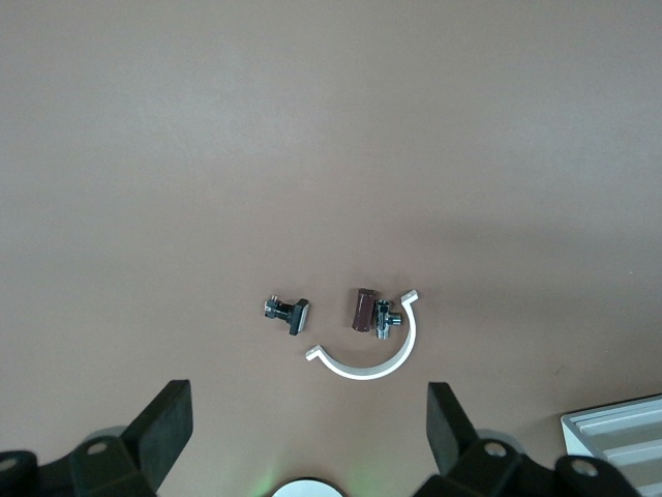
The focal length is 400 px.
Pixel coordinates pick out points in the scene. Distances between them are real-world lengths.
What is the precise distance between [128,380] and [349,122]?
1.812ft

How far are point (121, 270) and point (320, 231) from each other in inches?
12.65

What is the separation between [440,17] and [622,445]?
666mm

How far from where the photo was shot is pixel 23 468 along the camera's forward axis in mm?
99

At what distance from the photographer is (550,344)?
2.066ft

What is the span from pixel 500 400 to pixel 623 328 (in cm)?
22.0

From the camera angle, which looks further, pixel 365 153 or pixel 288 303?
pixel 288 303

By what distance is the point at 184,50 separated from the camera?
55.6cm

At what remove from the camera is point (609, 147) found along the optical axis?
1.849 feet

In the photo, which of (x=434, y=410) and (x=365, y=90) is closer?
(x=434, y=410)

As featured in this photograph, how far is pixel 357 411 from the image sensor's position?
66.8 centimetres

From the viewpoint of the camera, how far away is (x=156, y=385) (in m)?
0.671

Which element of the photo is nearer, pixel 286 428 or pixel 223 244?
pixel 223 244

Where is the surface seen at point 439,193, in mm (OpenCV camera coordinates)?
(153, -87, 586)

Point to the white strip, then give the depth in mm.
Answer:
(361,374), 640 mm

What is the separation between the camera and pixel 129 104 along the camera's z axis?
57.4cm

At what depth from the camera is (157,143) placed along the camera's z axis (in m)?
0.585

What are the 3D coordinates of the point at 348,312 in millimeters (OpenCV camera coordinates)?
(22, 93, 631)
